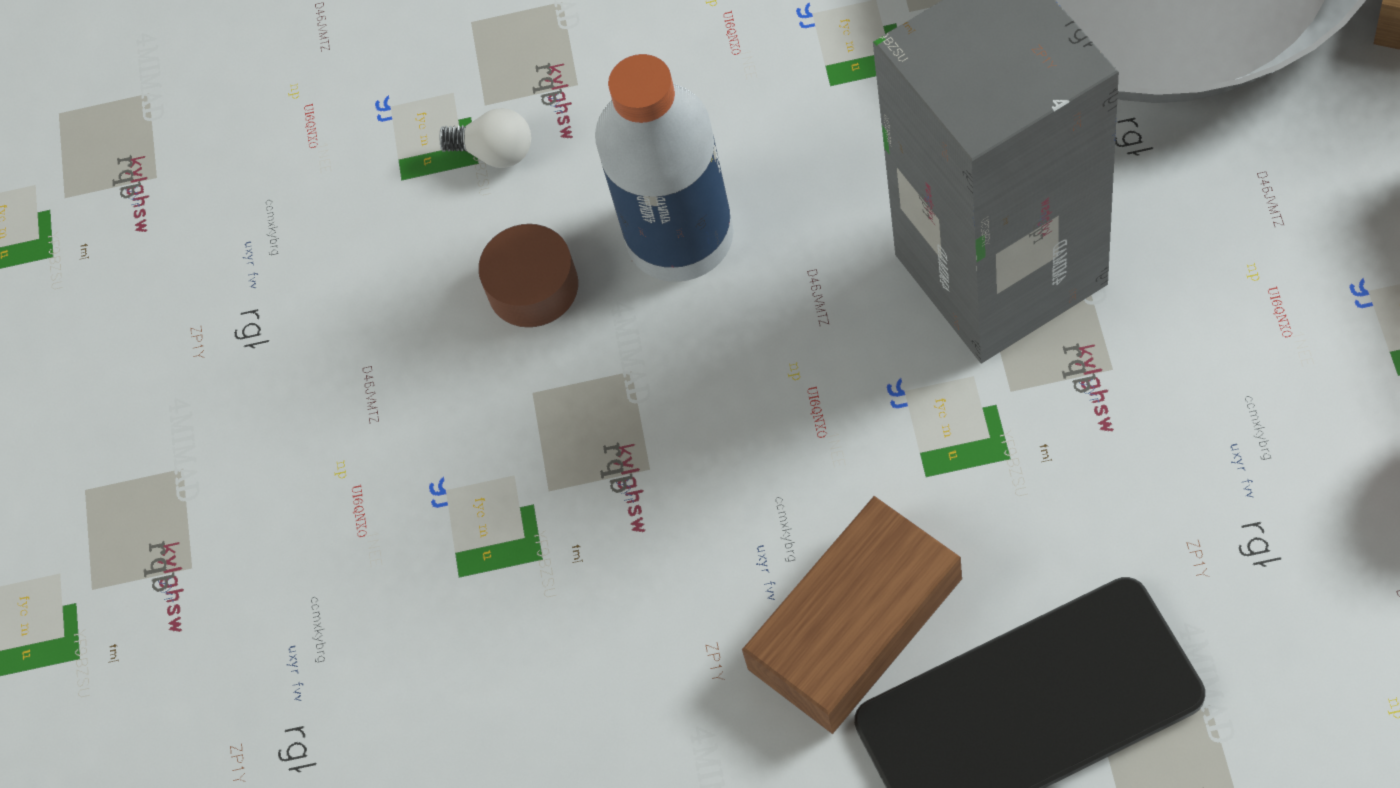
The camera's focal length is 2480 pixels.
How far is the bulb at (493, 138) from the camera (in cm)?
133.5
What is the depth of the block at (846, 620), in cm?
117.1
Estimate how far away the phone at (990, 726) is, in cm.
116.0
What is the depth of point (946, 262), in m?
1.189
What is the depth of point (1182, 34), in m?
1.302
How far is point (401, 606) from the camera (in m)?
1.216
